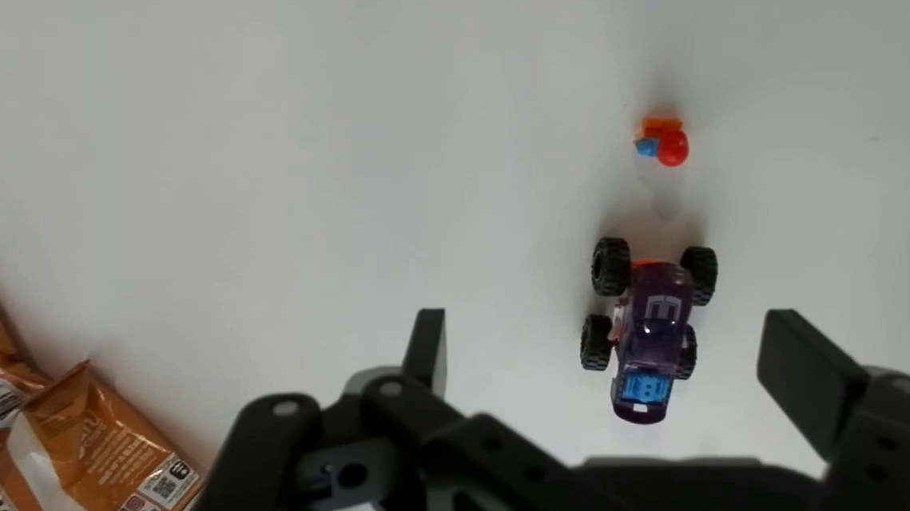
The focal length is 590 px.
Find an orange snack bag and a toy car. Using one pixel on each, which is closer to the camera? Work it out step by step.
Orange snack bag: pixel (89, 485), depth ~ 30.9 cm
Toy car: pixel (657, 287), depth ~ 24.2 cm
Comparison: 24.2 < 30.9
Closer: toy car
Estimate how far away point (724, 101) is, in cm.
24.8
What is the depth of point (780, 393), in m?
0.149
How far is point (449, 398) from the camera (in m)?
0.319
